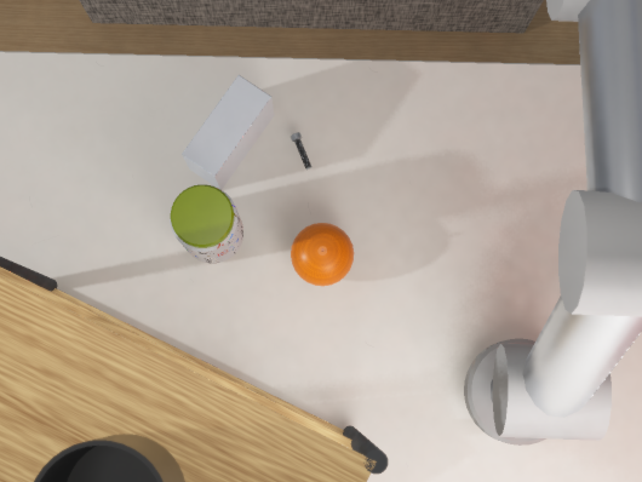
The distance from the camera to the jar at column 206, row 223 is 110 centimetres.
The segment joining the spot at column 4, row 211 and the jar at column 206, row 223 has a length of 27 centimetres.
Depth comparison of the spot at column 225, row 139 and the spot at column 462, row 35: the farther is the spot at column 462, row 35.
Of the spot at column 4, row 211 and the spot at column 520, row 354, the camera is farther from the spot at column 4, row 211.
The depth of the spot at column 211, row 234 is 110 centimetres.
The spot at column 540, row 452 is at a depth of 120 centimetres.
The vector from the spot at column 540, row 452 to the spot at column 462, row 35 has a length of 112 centimetres.
The distance from the spot at column 75, row 360 to the spot at column 211, row 234 is 39 centimetres.
